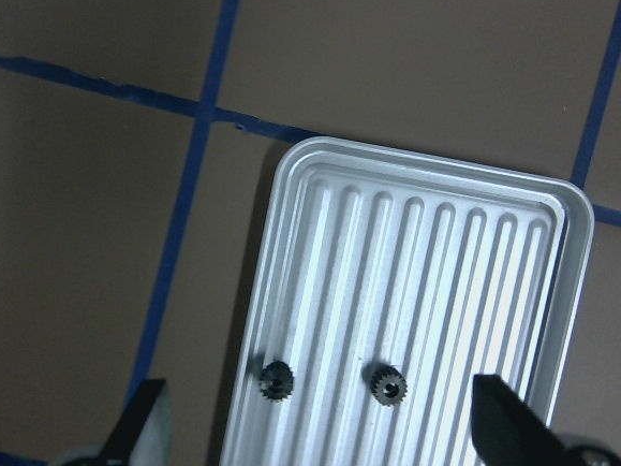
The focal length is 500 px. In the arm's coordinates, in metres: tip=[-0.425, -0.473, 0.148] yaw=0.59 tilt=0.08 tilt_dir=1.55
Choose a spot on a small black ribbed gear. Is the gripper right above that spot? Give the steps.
Small black ribbed gear: at (276, 379)
Going straight down, the gripper lands at: (289, 296)
Gap right in the image ≈ -0.009 m
Gap up in the image ≈ -0.051 m
Image right, in the arm's axes = (cos(yaw), sin(yaw)) = (cos(0.59), sin(0.59)) = (0.831, 0.556)
Image up, in the arm's axes = (-sin(yaw), cos(yaw)) = (-0.556, 0.831)
Move = gap right × image right + gap up × image up = -0.009 × (0.831, 0.556) + (-0.051) × (-0.556, 0.831) = (0.021, -0.047) m
New position = tip + move = (-0.425, -0.473) + (0.021, -0.047) = (-0.404, -0.520) m
Distance to move = √(0.021² + (-0.047)²) = 0.051 m
Lined up (within 0.02 m)? 0.051 ≥ 0.02, so no
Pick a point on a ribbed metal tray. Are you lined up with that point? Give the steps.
Ribbed metal tray: at (433, 267)
Going straight down, the gripper lands at: (289, 296)
Gap right in the image ≈ 0.092 m
Gap up in the image ≈ 0.015 m
Image right, in the arm's axes = (cos(yaw), sin(yaw)) = (cos(0.59), sin(0.59)) = (0.831, 0.556)
Image up, in the arm's axes = (-sin(yaw), cos(yaw)) = (-0.556, 0.831)
Move = gap right × image right + gap up × image up = 0.092 × (0.831, 0.556) + 0.015 × (-0.556, 0.831) = (0.068, 0.064) m
New position = tip + move = (-0.425, -0.473) + (0.068, 0.064) = (-0.357, -0.409) m
Distance to move = √(0.068² + 0.064²) = 0.093 m
Lined up (within 0.02 m)? 0.093 ≥ 0.02, so no
